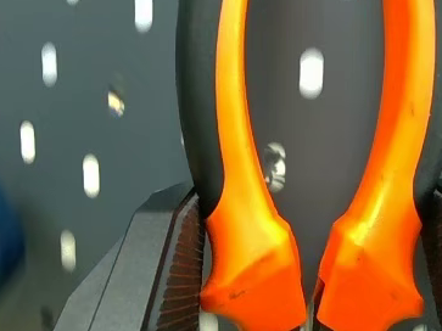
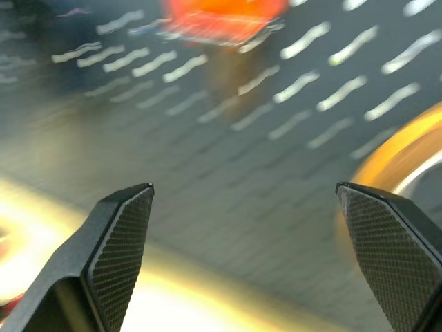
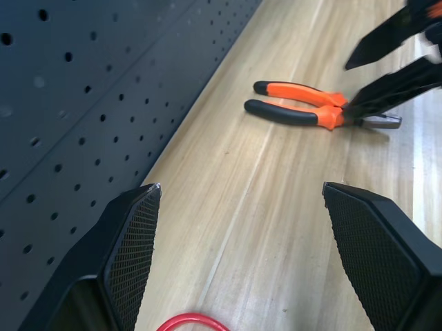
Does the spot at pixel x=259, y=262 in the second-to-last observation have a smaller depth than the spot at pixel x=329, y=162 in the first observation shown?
no

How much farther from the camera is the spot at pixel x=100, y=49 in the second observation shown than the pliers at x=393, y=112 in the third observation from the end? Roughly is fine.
10 cm

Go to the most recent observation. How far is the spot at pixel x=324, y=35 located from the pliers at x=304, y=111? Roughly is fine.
approx. 18 cm

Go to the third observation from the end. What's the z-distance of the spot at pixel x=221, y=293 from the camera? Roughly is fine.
approx. 9 cm

